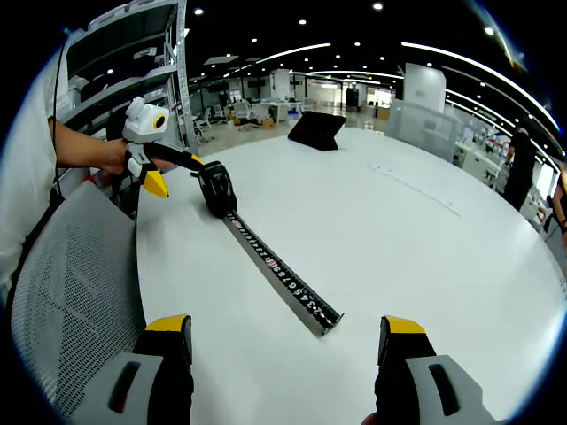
How much more distant than pixel (322, 374) is pixel (249, 309)? -> roughly 54 millimetres
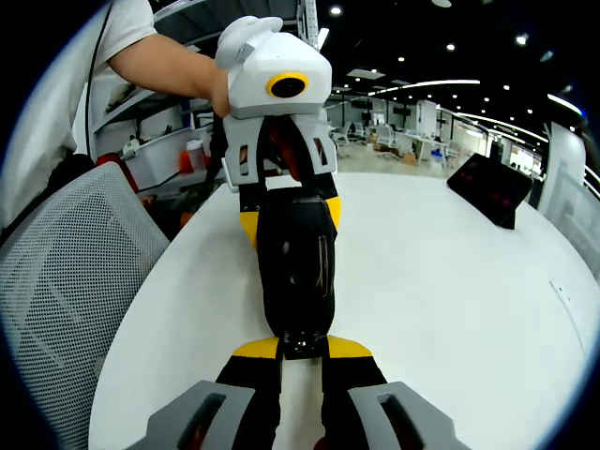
How much more distant than pixel (343, 356) is pixel (138, 277)? -> roughly 112 millimetres
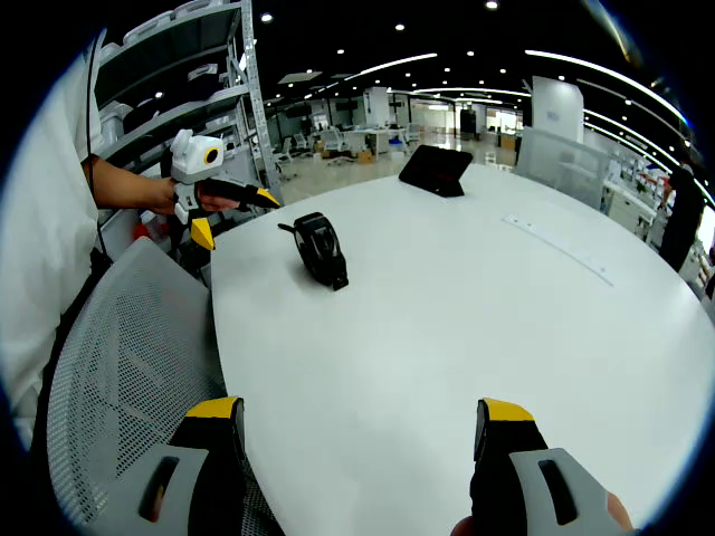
How much more distant than pixel (502, 305) is pixel (227, 315)? -> roughly 43 millimetres
